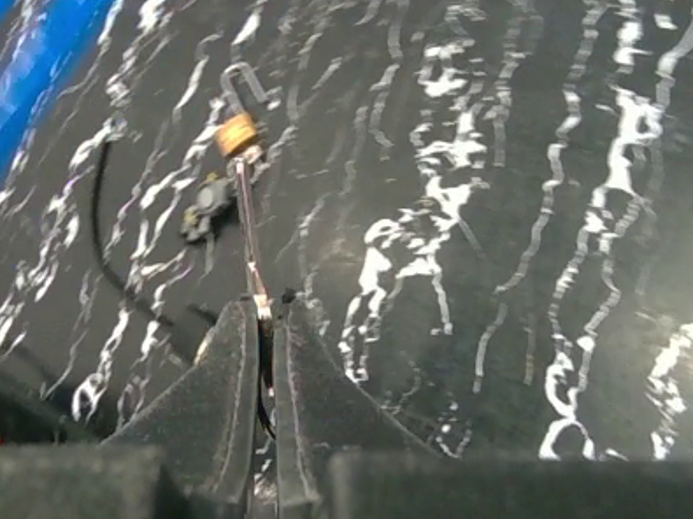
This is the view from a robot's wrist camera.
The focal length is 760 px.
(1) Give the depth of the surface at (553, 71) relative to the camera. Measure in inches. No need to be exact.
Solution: 19 in
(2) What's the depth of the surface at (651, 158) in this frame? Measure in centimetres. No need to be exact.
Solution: 45 cm
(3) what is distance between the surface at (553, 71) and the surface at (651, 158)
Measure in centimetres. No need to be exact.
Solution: 9 cm
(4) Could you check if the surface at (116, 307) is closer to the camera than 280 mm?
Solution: No
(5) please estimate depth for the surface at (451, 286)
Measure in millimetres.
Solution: 479 mm
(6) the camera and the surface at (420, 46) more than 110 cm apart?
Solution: No
